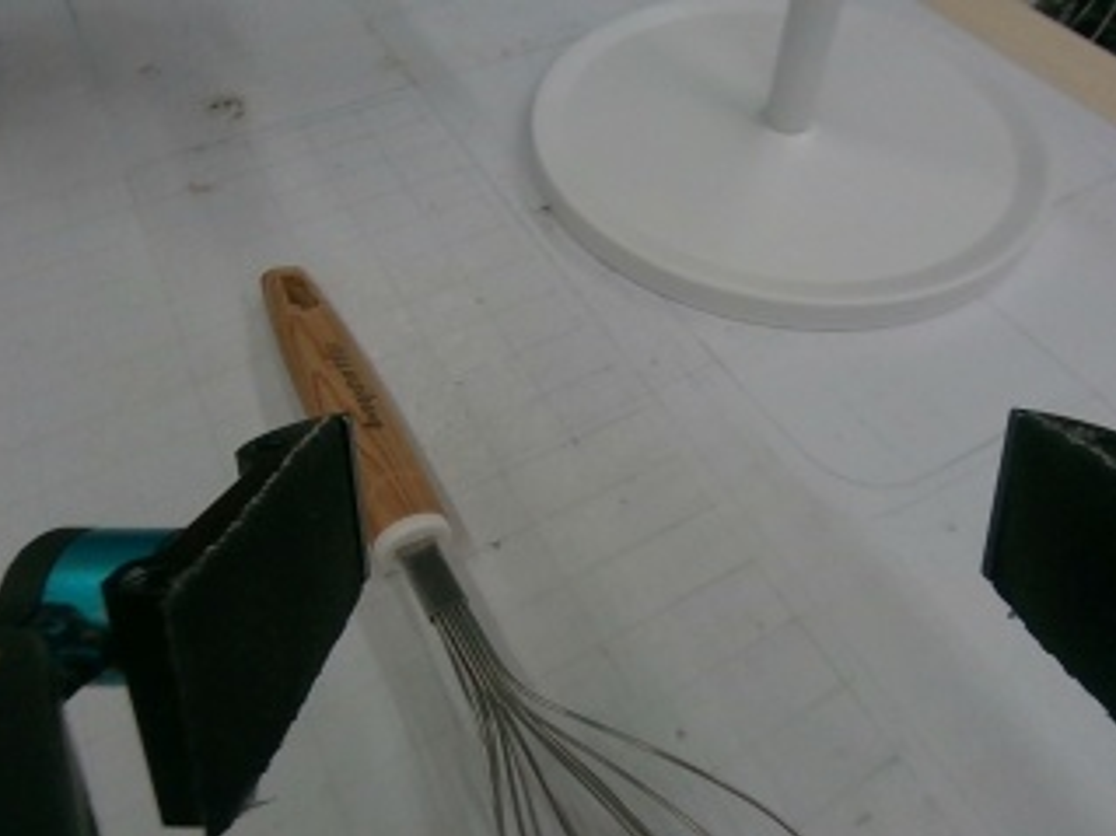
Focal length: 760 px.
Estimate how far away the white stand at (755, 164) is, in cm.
29.5
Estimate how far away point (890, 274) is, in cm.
25.7
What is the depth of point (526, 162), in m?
0.307
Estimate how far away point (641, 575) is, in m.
0.204
